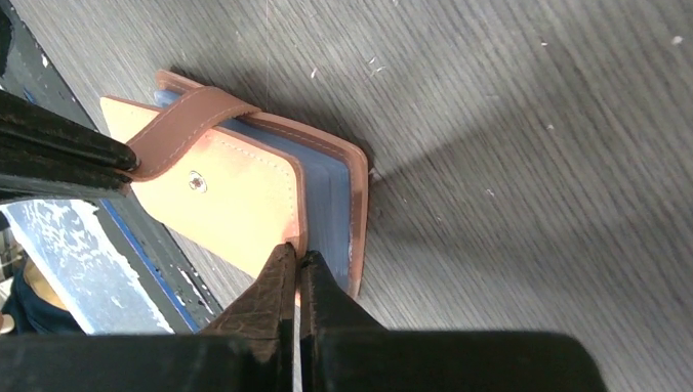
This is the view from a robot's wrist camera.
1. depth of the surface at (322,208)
13.2 cm
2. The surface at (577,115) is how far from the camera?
9.6 cm
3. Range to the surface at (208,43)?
15.5 cm
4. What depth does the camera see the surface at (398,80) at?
11.7 cm
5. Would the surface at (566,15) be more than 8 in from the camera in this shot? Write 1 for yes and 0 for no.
0
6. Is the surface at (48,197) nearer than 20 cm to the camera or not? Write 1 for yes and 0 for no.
1
